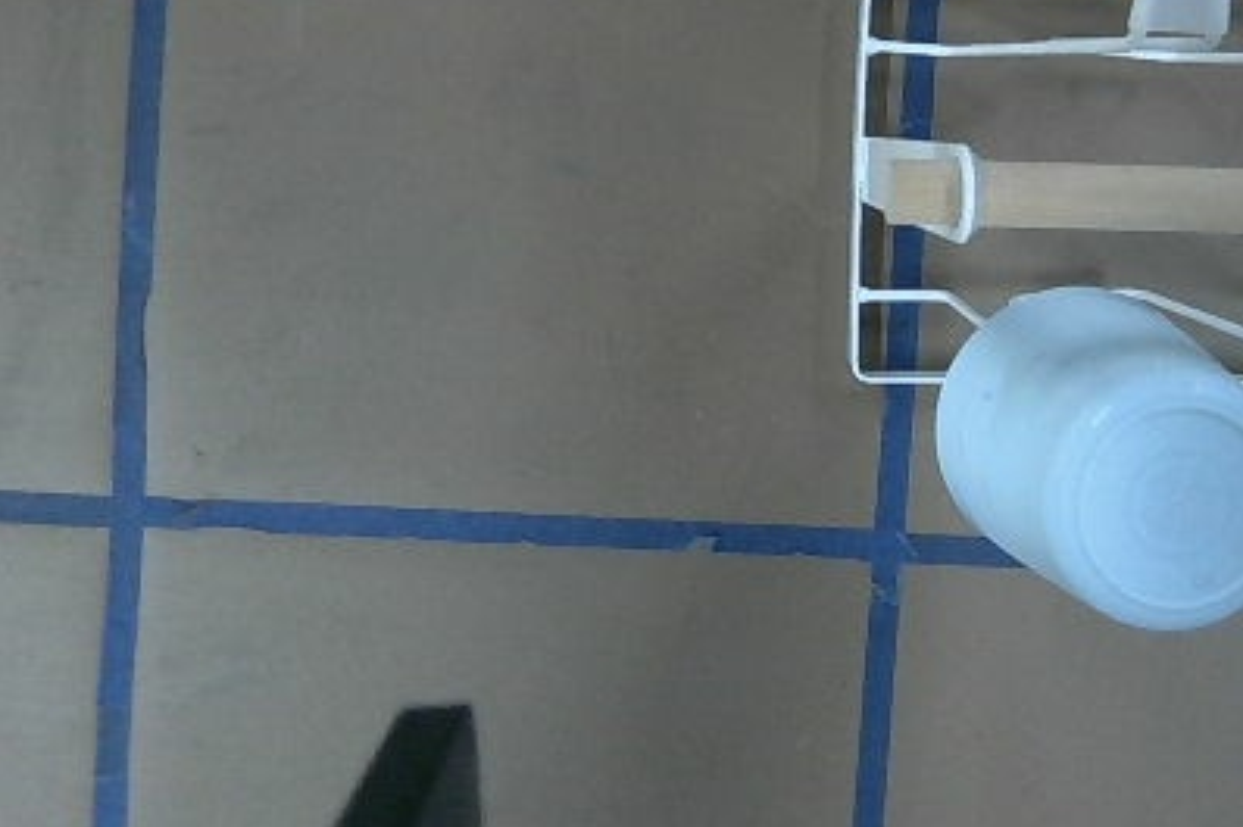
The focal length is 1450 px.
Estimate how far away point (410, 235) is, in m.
0.45
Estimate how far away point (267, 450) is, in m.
0.45
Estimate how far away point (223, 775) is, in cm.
45.6
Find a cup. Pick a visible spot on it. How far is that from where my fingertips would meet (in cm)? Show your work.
Where the fingertips would meet: at (909, 728), depth ≈ 16.0 cm
Cup: at (1104, 454), depth ≈ 30.7 cm
Forward = object depth − fingertip depth = 30.7 − 16.0 = 14.7 cm
Right of the fingertips ≈ 5.2 cm
Down from the fingertips ≈ -0.5 cm
Straight-line distance = √(forward² + right² + down²) = √(14.7² + 5.2² + (-0.5)²) = 15.6 cm
